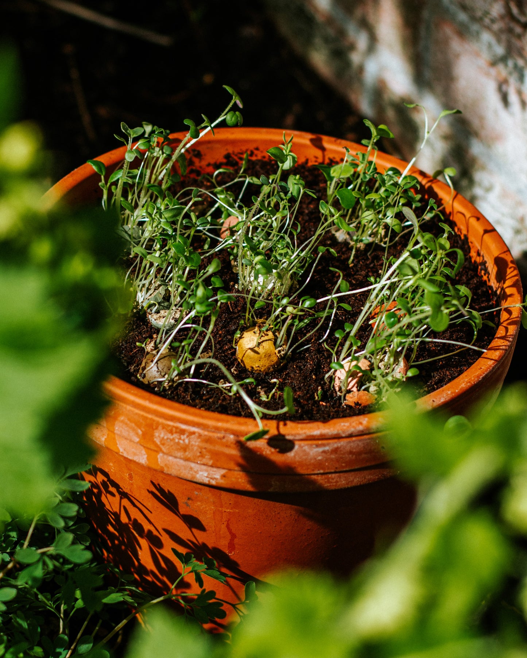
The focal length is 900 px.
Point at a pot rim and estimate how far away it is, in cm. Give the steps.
Pixel: (344, 423)
Opposite edges: (47, 206), (522, 298)
Apparent size = √((522 − 47)² + (298 − 206)²) = 484 px
True size ≈ 22.0 cm
Depth = focal length × true size ÷ apparent size = 900 × 22.0 ÷ 484 = 40.9 cm
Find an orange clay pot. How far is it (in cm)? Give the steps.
Pixel: (275, 470)
Opposite edges: (139, 578), (472, 206)
Apparent size = √((472 − 139)² + (578 − 206)²) = 499 px
True size ≈ 23.0 cm
Depth = focal length × true size ÷ apparent size = 900 × 23.0 ÷ 499 = 41.5 cm
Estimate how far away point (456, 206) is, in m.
0.503
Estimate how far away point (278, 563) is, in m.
0.433
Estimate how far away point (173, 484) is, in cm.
40.9
